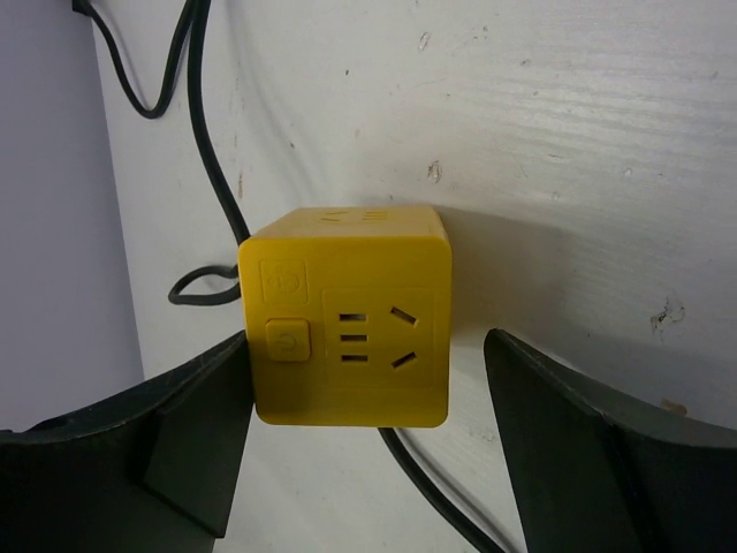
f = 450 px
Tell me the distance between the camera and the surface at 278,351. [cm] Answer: approximately 12.7 cm
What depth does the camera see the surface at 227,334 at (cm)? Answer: approximately 36.2 cm
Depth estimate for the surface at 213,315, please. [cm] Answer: approximately 37.4 cm
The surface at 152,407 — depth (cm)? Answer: approximately 8.2 cm
